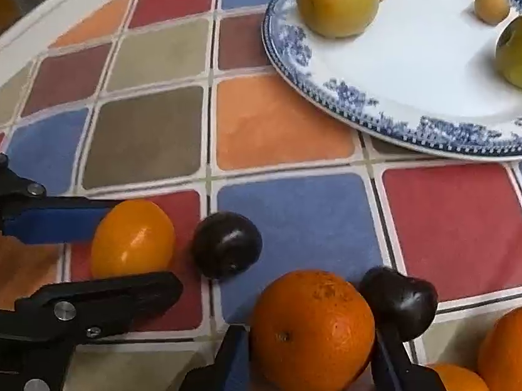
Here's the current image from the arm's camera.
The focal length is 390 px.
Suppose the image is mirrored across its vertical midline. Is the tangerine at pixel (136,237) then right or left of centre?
Right.
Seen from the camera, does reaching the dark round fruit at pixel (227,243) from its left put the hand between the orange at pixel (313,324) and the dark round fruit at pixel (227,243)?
No.
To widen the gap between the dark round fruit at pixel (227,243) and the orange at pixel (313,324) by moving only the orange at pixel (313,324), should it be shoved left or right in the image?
Right.
